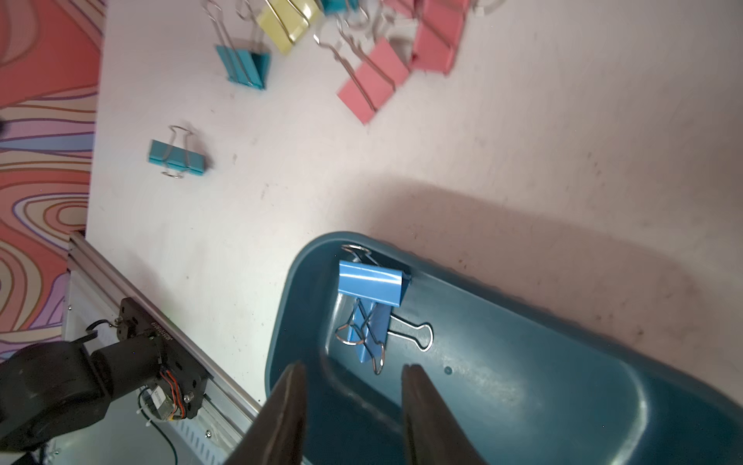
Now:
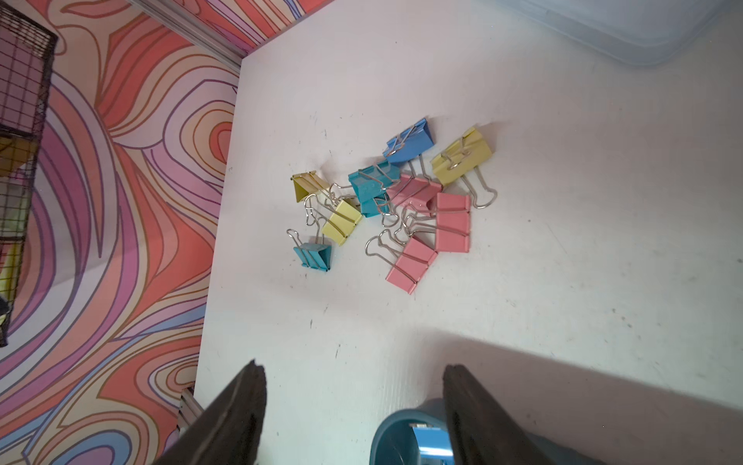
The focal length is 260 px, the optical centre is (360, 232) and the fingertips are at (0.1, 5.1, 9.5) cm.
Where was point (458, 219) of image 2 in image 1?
[449, 23]
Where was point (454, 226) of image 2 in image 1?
[440, 33]
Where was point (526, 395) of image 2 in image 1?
[465, 241]
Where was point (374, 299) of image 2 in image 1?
[318, 131]
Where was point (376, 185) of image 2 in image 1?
out of view
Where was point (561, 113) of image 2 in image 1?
out of view
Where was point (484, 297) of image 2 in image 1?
[452, 133]
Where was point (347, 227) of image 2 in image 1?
[296, 25]
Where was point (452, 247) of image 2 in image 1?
[431, 64]
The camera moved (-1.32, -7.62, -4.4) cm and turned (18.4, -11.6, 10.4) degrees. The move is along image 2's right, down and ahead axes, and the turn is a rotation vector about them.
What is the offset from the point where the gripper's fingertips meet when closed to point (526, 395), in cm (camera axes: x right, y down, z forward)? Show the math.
In image 1: (465, 241)
Lens distortion: small, but non-square pixels can throw off triangulation
Estimated depth ≈ 21.0 cm
Right of the camera ≈ 13.5 cm
Down from the camera ≈ 12.3 cm
Offset = (right, down, depth) - fingertips = (13.5, 12.3, 21.0) - (0.1, 5.1, 9.5) = (13.4, 7.2, 11.5) cm
Between the fingers? no
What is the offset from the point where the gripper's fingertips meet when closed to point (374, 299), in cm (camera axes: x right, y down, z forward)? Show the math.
In image 1: (318, 131)
Lens distortion: small, but non-square pixels can throw off triangulation
Estimated depth ≈ 30.8 cm
Right of the camera ≈ 1.6 cm
Down from the camera ≈ 7.4 cm
Offset = (right, down, depth) - fingertips = (1.6, 7.4, 30.8) - (0.1, 5.1, 9.5) = (1.5, 2.3, 21.3) cm
Between the fingers? no
